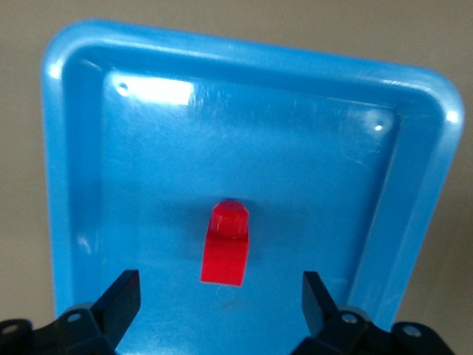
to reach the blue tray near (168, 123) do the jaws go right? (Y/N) N.
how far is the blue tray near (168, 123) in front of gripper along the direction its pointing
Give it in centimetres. It's 5.0 centimetres.
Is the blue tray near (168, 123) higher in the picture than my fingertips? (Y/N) Y.
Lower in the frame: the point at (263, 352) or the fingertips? In the frame, the point at (263, 352) appears lower than the fingertips.
